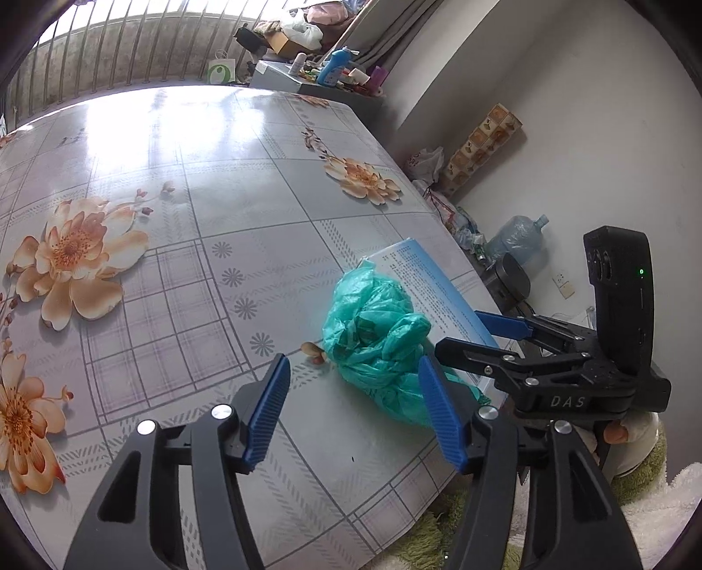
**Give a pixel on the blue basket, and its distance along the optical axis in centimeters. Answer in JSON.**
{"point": null, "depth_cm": null}

**What's farther from the viewpoint: point <168, 201> or point <442, 109>? Answer in JSON.**
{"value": "point <442, 109>"}

**how far away is the crumpled green plastic bag at <373, 338> from point <212, 340>
I need it in centimeters. Answer in JSON.**
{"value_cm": 9.1}

**Along the viewing direction, how far away is point <465, 218> in centimeters? Answer in JSON.**
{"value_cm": 145.5}

**Can you see whether the flowered table at <184, 211> or point <344, 330> is farther from the camera? Answer in JSON.**
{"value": "flowered table at <184, 211>"}

